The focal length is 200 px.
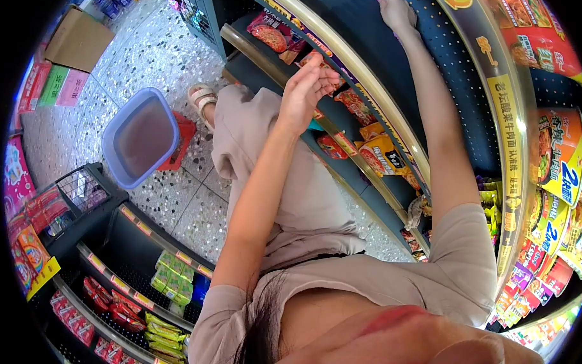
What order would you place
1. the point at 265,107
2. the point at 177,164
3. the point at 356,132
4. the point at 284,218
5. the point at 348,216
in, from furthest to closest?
the point at 177,164 → the point at 356,132 → the point at 348,216 → the point at 284,218 → the point at 265,107

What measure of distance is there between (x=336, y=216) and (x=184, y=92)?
922 mm

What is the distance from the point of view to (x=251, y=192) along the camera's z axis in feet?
1.10

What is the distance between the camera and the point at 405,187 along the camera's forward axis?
0.66 metres

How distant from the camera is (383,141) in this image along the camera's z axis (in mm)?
500

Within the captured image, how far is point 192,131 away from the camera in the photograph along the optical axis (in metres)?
0.86

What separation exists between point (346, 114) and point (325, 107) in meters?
0.07

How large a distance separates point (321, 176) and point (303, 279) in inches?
9.58

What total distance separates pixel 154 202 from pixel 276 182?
3.123 feet

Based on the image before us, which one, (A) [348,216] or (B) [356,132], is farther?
(B) [356,132]

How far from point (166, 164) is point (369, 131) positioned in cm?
94.3

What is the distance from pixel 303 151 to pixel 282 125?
3.81 inches

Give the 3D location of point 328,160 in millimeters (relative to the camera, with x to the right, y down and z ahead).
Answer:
(171, -99, 871)

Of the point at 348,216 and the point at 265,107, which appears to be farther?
the point at 348,216

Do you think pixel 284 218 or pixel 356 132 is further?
pixel 356 132

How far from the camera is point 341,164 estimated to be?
34.75 inches

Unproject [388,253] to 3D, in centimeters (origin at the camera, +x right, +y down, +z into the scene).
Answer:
(79.4, 58.9, 138.7)

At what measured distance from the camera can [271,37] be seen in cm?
42.6

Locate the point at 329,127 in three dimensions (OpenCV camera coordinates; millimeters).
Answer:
(116, -171, 584)

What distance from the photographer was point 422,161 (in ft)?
1.08

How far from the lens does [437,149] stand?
0.24 m

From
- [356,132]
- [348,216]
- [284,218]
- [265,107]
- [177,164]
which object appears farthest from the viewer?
[177,164]

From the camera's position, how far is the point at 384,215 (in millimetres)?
1055
